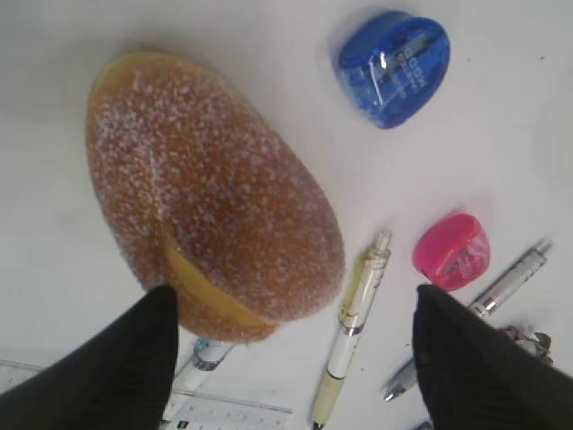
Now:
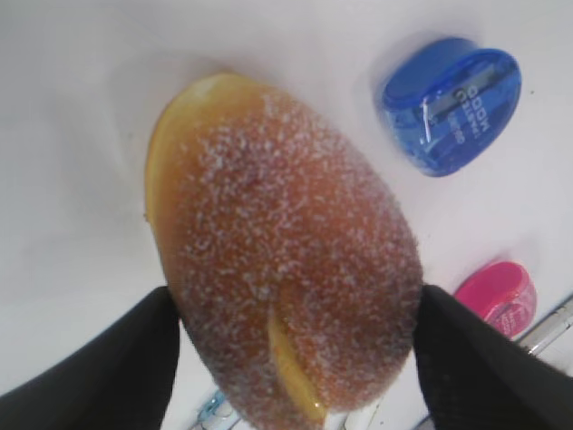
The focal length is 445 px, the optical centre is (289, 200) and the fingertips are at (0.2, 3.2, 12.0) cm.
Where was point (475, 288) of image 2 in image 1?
[434, 237]
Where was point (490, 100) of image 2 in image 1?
[426, 61]
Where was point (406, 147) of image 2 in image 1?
[361, 103]
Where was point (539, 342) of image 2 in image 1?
[500, 294]
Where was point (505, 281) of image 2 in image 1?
[459, 230]
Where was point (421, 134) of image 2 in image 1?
[370, 89]
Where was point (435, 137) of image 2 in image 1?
[383, 93]
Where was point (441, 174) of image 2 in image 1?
[389, 126]
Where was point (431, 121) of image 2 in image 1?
[379, 80]
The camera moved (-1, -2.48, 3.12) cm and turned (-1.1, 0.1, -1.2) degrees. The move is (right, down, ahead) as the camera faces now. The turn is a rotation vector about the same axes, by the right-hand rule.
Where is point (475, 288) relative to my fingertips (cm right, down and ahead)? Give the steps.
In image 1: (434, 237)
Lens distortion: small
Without the rotation = (434, 237) rotated by (1.1, -0.1, 1.2) degrees = (432, 231)
Disparity in y = 231 − 288 = -57 px
Pixels from centre = 231 − 200 = 31 px
Depth = (focal length × move down − pixels from centre × move ahead) ÷ disparity = (445 × (-2.48) − 31 × 3.12) ÷ (-57) = (-1103.6 − 96.72) ÷ (-57) = -1200.32 ÷ (-57) = 21.1 cm
Right of the camera = (x − centre x) × depth ÷ focal length = (475 − 289) × 21.1 ÷ 445 = 8.8 cm
Down from the camera = (y − centre y) × depth ÷ focal length = (288 − 200) × 21.1 ÷ 445 = 4.2 cm
From the fingertips = (right, down, depth) − fingertips = (8.8, 4.2, 21.1) − (0.2, 3.2, 12.0) = (8.6, 1.0, 9.1) cm
Between the fingers? no
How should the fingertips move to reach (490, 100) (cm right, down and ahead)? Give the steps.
In image 1: (426, 61)
Lens distortion: small
Without the rotation = (426, 61) rotated by (1.1, -0.1, 1.2) degrees = (429, 55)
Disparity in x = 429 − 490 = -61 px
Pixels from centre = 429 − 289 = 140 px
Depth = (focal length × move right − pixels from centre × move ahead) ÷ disparity = (445 × (-1) − 140 × 3.12) ÷ (-61) = (-445 − 436.8) ÷ (-61) = -881.8 ÷ (-61) = 14.5 cm
Right of the camera = (x − centre x) × depth ÷ focal length = (490 − 289) × 14.5 ÷ 445 = 6.5 cm
Down from the camera = (y − centre y) × depth ÷ focal length = (100 − 200) × 14.5 ÷ 445 = -3.3 cm
From the fingertips = (right, down, depth) − fingertips = (6.5, -3.3, 14.5) − (0.2, 3.2, 12.0) = (6.3, -6.5, 2.5) cm
Between the fingers? no
